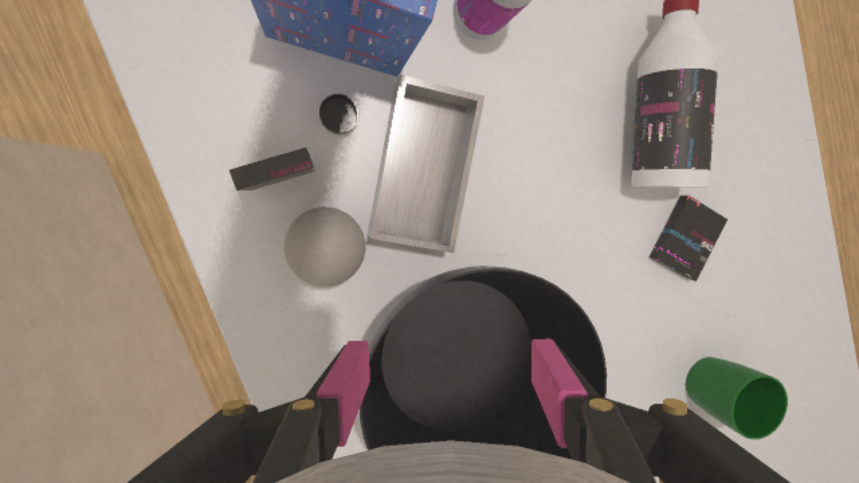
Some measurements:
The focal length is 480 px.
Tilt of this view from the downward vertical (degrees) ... 13
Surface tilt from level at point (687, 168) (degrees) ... 13
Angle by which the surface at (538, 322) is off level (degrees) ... 66
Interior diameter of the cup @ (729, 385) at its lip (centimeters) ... 6.1
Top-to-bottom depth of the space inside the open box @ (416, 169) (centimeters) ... 3.4
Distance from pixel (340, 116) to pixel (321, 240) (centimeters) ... 12.1
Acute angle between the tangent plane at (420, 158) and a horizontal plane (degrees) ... 0
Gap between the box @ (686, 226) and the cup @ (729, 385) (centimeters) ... 9.0
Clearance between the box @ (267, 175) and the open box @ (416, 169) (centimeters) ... 5.5
